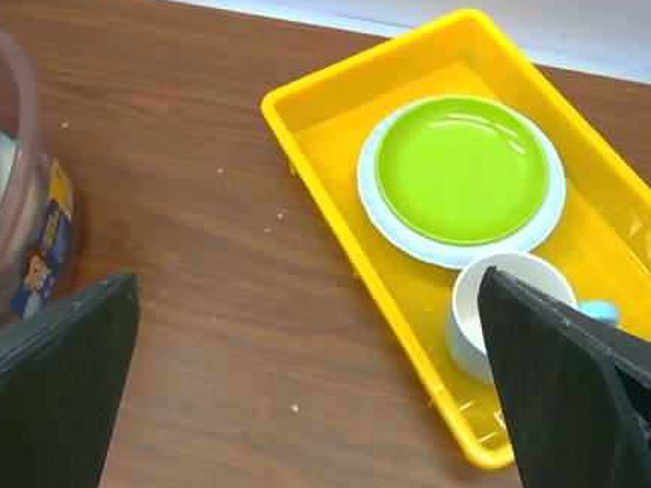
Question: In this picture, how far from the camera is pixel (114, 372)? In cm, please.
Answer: Roughly 13.1 cm from the viewpoint.

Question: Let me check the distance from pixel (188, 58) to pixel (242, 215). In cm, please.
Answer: Somewhere around 22.2 cm.

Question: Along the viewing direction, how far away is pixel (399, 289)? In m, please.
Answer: I'd estimate 0.528 m.

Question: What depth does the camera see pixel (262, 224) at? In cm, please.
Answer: Pixel (262, 224) sits about 56.8 cm away.

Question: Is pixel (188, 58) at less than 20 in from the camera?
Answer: nope

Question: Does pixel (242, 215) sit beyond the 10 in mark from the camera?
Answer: yep

